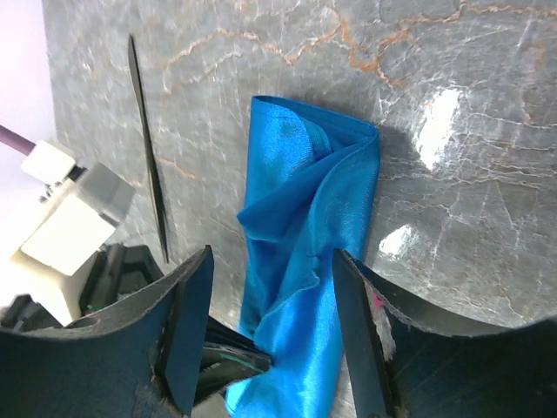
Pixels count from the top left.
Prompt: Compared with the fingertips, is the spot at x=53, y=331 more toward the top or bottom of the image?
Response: Bottom

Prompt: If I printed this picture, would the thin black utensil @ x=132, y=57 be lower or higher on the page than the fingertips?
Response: Higher

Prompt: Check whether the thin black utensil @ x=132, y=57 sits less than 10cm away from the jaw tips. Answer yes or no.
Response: No

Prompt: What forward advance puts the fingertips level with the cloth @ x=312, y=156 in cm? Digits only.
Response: 5.3

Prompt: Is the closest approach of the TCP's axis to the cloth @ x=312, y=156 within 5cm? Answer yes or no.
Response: Yes

